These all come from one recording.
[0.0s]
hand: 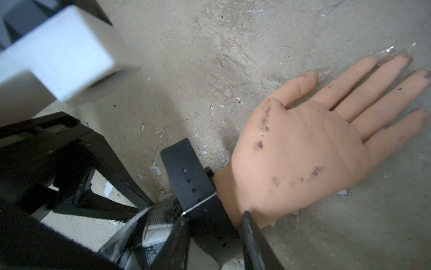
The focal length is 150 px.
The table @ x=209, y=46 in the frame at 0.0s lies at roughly 20.9 centimeters from the camera.
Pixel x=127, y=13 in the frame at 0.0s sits 27.8 centimeters from the camera.
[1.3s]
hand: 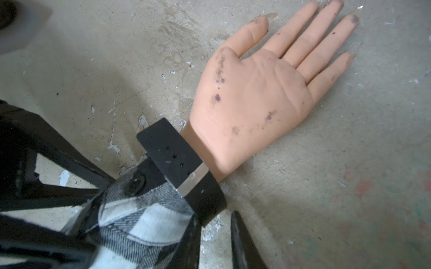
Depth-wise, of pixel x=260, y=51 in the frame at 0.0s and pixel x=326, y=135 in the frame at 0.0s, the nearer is pixel x=326, y=135 in the frame at 0.0s.
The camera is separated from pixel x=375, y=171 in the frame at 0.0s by 12.8 centimeters.
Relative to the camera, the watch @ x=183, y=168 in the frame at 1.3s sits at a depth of 8.5 centimeters.
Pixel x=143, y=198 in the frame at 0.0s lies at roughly 12.1 centimeters from the camera.
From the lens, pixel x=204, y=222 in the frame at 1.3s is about 9.0 centimeters away.
